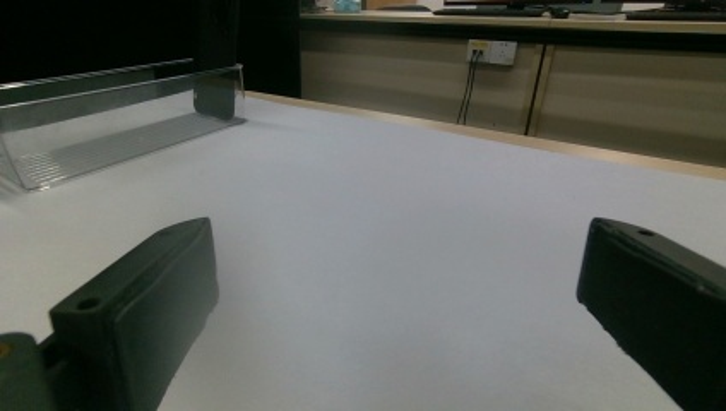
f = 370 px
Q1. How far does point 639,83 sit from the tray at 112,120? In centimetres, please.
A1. 149.2 cm

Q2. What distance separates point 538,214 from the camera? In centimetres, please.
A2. Estimated at 28.5 cm.

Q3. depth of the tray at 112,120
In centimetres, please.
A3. It's about 35.7 cm away.

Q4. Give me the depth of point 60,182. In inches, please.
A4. Roughly 13.2 in.

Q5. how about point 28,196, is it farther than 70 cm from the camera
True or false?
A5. False

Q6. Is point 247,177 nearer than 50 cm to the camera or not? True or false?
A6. True

